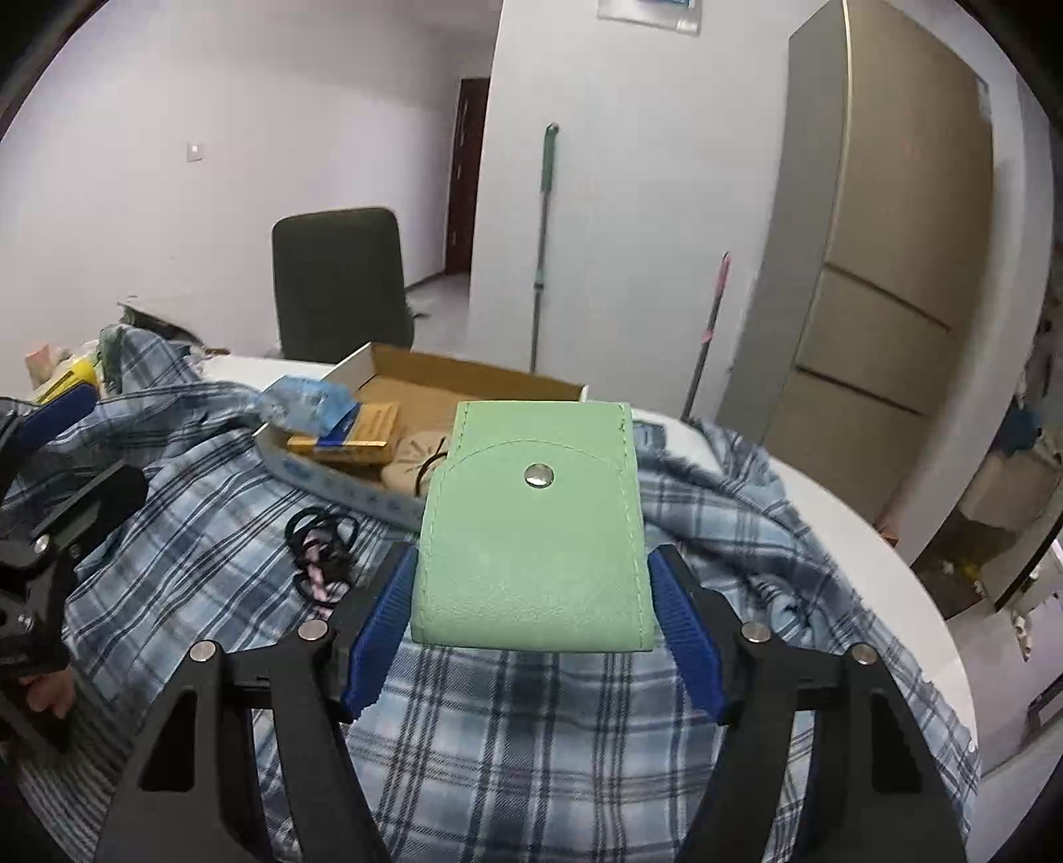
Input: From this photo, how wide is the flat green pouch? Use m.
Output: 0.069 metres.
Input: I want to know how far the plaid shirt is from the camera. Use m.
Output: 0.161 metres.
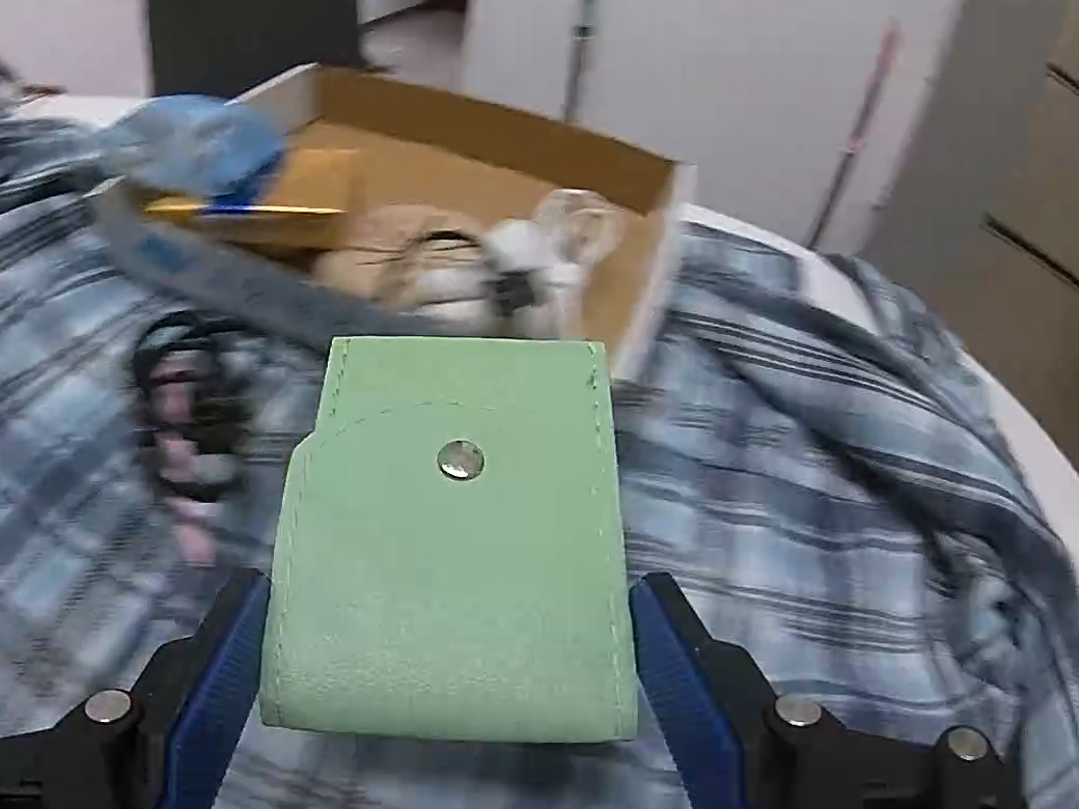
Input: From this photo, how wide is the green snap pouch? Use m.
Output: 0.070 metres.
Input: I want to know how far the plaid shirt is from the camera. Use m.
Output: 0.221 metres.
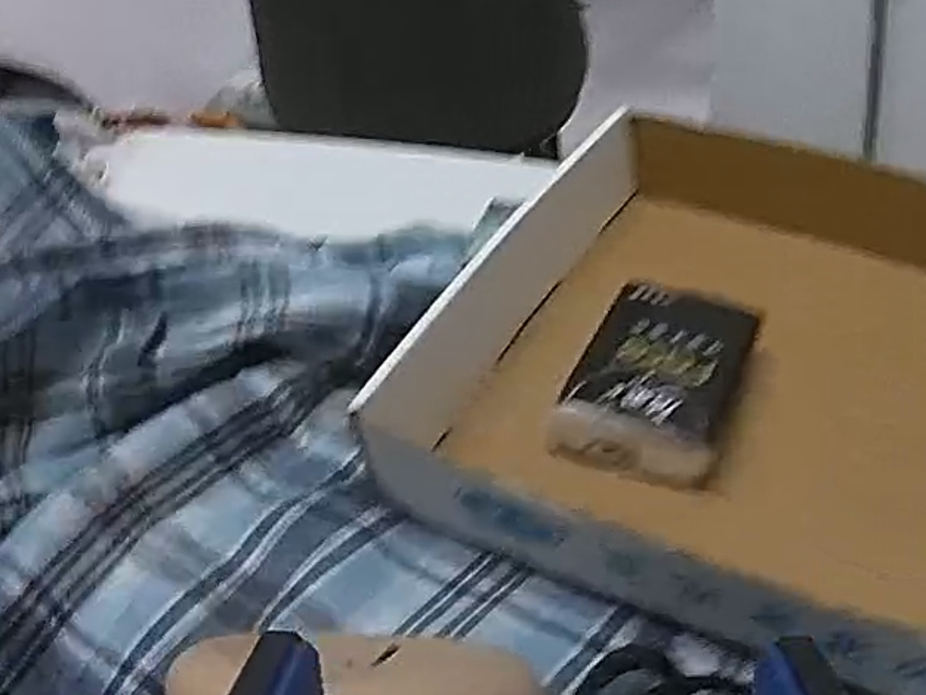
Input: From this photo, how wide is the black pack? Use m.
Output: 0.049 metres.
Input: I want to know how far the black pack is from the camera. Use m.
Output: 0.269 metres.
